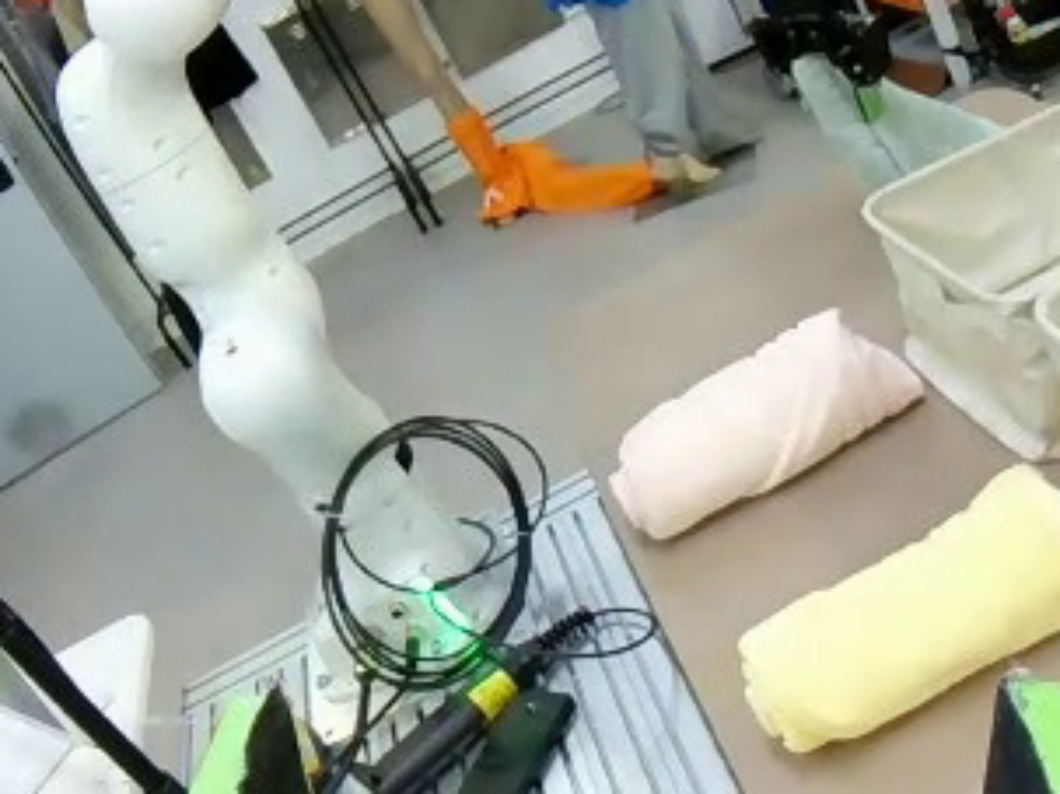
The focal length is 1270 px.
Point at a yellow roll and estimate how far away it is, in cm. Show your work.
Position in the image: (1012, 571)
Edge pixels: (885, 558), (961, 680)
Size in pixels = √((961 - 885)² + (680 - 558)²) = 144 px
Physical size ≈ 8.4 cm
Distance from the camera = focal length × physical size / size in pixels = 1270 × 8.4 / 144 = 74.1 cm
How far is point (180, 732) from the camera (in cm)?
121.8
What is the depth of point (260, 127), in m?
4.172
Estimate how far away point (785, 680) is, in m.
0.693
